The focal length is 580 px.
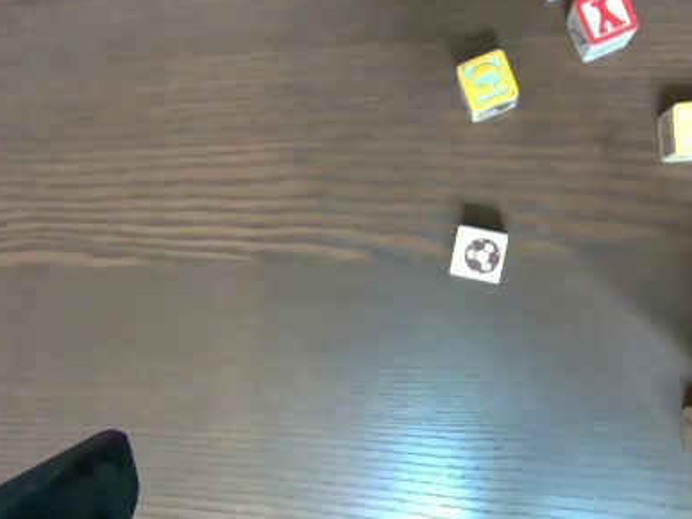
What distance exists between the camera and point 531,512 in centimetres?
36.7

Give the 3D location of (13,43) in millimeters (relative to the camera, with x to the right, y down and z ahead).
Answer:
(-242, -158, 453)

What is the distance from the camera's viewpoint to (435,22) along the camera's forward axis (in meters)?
0.381

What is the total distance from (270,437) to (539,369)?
0.617 feet

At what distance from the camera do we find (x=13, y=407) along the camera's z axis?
0.453 m

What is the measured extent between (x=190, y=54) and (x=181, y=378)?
0.746 feet

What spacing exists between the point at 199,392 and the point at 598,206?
0.979 feet

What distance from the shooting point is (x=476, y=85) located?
13.59 inches

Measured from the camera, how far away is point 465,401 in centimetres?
37.7

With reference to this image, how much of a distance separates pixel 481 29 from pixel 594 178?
12.2 cm

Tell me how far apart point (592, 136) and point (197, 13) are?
0.934 ft

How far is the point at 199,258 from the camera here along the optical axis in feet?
1.376

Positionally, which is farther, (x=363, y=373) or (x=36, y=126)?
(x=36, y=126)

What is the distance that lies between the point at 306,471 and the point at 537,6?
0.346 metres

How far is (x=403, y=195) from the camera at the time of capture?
0.386 m

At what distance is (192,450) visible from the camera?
16.57 inches

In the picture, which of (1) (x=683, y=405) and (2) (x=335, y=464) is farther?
(2) (x=335, y=464)

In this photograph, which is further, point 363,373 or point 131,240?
point 131,240

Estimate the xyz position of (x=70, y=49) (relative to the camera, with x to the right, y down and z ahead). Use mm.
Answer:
(-197, -152, 443)

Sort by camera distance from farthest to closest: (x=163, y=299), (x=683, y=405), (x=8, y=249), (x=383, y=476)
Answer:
(x=8, y=249)
(x=163, y=299)
(x=383, y=476)
(x=683, y=405)

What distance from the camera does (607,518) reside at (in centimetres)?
35.6

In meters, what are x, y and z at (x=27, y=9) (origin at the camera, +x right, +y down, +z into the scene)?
(-0.231, -0.183, 0.451)

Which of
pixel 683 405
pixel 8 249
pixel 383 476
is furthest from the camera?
pixel 8 249
